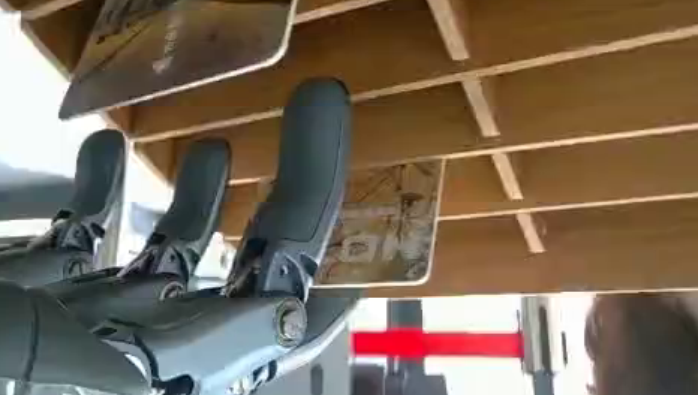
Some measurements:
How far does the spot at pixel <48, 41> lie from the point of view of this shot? ~16.5 cm.
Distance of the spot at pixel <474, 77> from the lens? ~15.6 cm.
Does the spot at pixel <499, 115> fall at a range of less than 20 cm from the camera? Yes.
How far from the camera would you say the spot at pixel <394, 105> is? ~18.6 cm.
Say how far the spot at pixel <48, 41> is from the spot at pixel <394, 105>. ~9.8 cm.
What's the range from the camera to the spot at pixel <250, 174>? ~19.8 cm.
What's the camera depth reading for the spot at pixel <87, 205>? ~18.4 cm.
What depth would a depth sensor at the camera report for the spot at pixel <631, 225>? ~20.5 cm.
